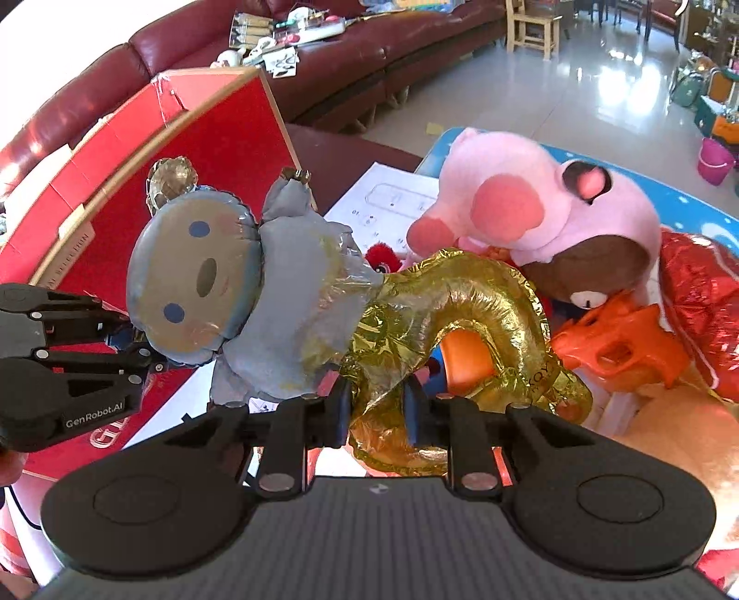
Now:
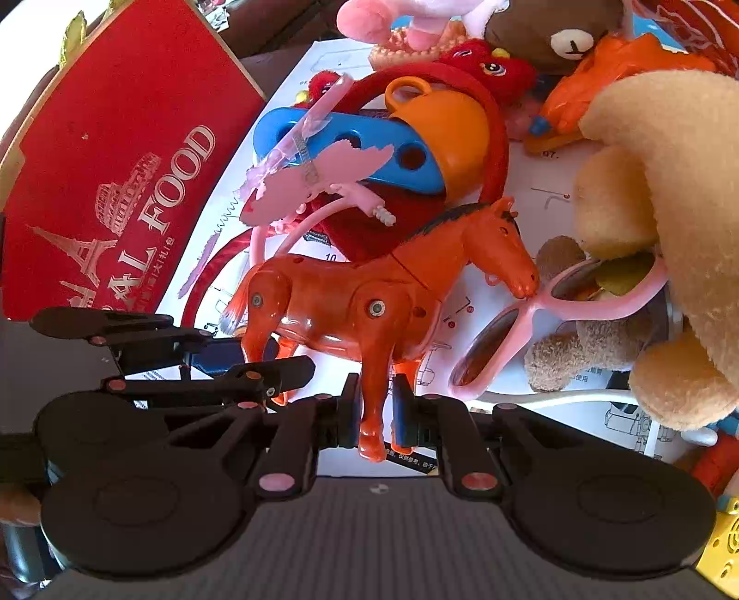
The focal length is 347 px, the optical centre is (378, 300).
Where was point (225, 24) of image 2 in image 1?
[292, 71]
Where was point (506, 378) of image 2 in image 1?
hidden
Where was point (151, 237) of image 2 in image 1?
hidden
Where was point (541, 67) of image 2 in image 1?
[556, 304]
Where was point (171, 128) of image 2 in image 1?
hidden
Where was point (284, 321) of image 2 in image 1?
hidden
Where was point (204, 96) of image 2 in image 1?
hidden
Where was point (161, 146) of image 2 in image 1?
hidden
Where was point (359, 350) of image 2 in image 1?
hidden
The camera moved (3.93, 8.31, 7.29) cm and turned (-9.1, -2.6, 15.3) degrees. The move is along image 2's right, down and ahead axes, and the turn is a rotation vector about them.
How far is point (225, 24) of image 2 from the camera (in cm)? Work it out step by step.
Match in image 1: (292, 71)
Lens distortion: too large to triangulate
Estimated depth ≈ 79.3 cm
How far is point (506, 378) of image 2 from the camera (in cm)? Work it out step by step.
Match in image 1: hidden, so can't triangulate
Estimated depth ≈ 16.8 cm
